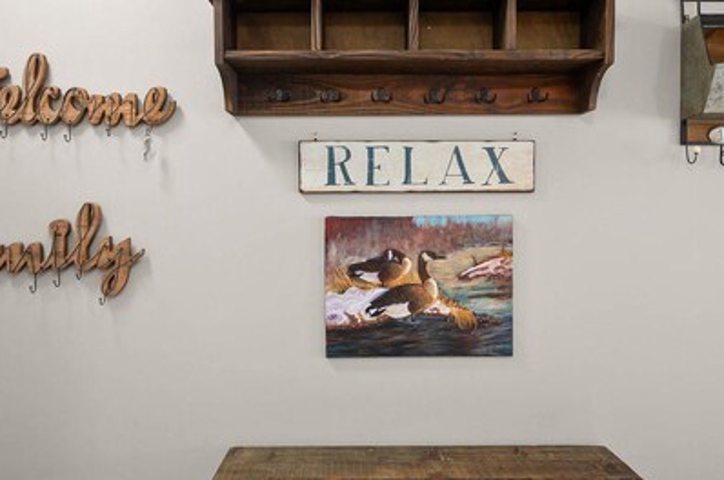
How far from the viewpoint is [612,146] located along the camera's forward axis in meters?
2.50

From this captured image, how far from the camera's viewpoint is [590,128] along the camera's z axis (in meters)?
2.49

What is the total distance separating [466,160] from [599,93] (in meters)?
0.51

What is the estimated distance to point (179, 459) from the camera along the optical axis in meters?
2.55

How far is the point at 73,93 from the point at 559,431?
202 centimetres

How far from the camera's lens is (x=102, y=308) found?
2525mm

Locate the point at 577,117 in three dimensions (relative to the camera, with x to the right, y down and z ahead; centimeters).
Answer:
(74, -42, 249)

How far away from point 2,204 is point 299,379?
1178 mm

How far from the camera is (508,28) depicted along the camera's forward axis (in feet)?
7.30

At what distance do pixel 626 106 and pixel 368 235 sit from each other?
991 millimetres

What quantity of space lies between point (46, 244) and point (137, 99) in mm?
591

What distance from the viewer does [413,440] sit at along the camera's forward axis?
8.35 feet

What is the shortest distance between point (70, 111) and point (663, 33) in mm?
2035

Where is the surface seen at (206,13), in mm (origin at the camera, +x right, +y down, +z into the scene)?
(-532, -776, 2476)

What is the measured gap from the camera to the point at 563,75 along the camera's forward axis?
8.07 ft

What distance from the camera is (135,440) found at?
100 inches

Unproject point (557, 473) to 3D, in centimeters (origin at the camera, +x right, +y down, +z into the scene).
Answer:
(58, 69, 220)

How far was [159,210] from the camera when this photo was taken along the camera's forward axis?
2507mm
